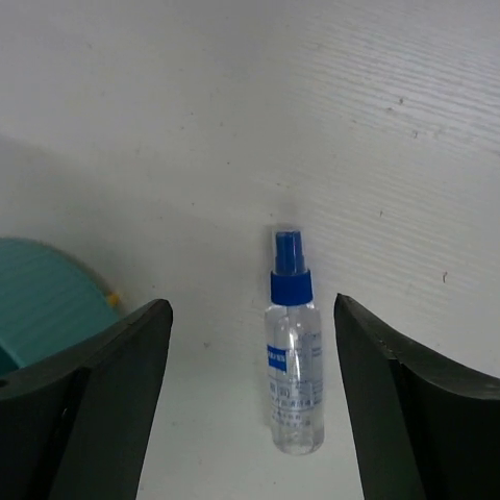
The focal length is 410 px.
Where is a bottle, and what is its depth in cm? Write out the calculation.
Location: (291, 317)
Edges: (267, 343), (321, 340)
Span in the image = sqrt((321 - 267)^2 + (343 - 340)^2) = 54 px
True span: about 3.0 cm
Depth = focal length * true span / span in the image = 410 * 3.0 / 54 = 22.8 cm
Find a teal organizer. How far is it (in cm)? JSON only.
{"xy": [13, 302], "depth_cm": 17.4}
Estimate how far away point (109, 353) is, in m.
0.09
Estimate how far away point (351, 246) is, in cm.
23.2
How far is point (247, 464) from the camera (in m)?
0.28
